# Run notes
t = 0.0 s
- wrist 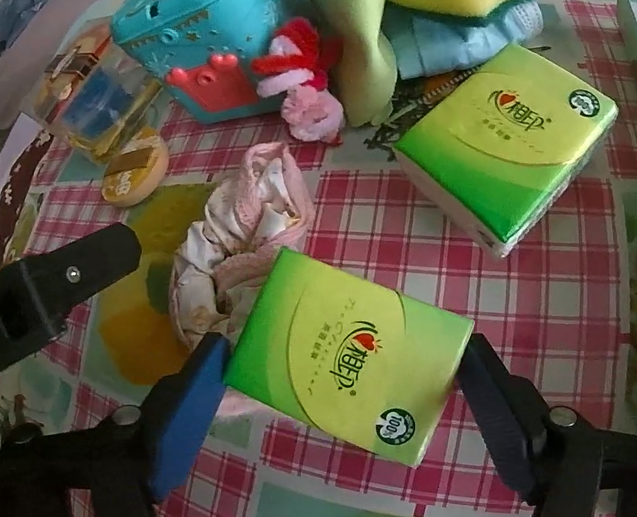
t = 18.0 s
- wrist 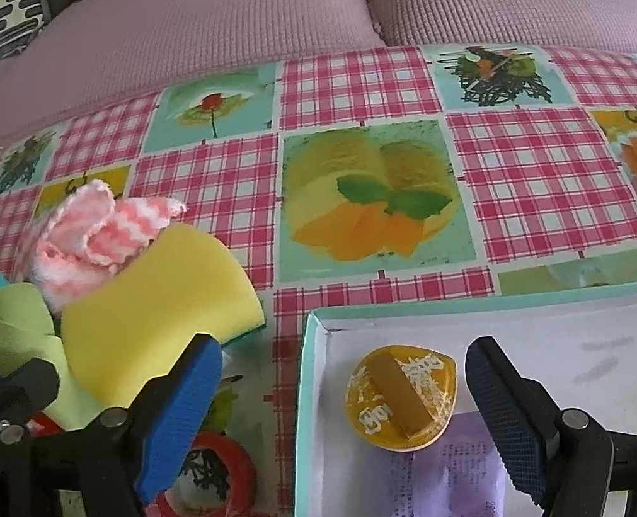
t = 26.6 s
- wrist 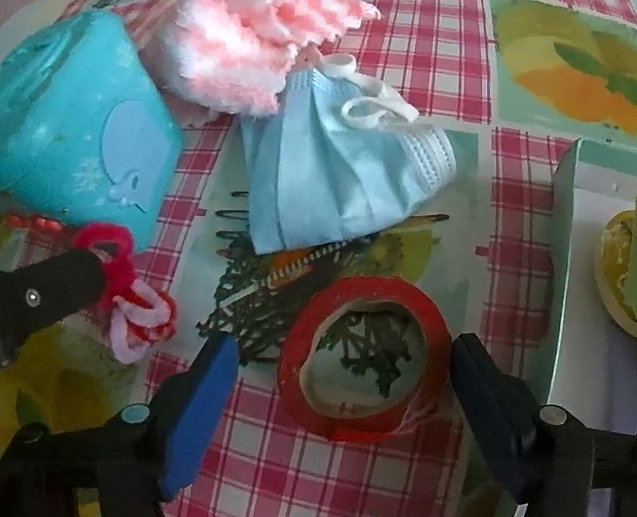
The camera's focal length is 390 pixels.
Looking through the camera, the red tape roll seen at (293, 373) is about 121 mm away.
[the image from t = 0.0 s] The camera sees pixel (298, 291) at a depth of 113 mm.
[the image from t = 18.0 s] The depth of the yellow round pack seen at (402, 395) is 159 mm.
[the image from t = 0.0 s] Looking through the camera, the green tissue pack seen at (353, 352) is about 105 mm away.
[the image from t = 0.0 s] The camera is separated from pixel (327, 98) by 145 mm.
